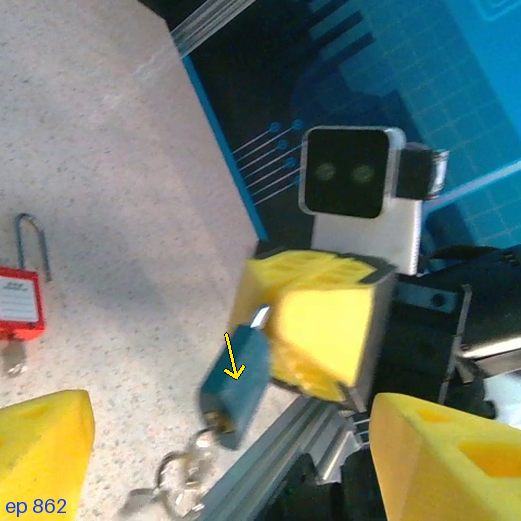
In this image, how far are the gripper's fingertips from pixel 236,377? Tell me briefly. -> Distance from the fingertips to pixel 236,377: 1.6 cm.
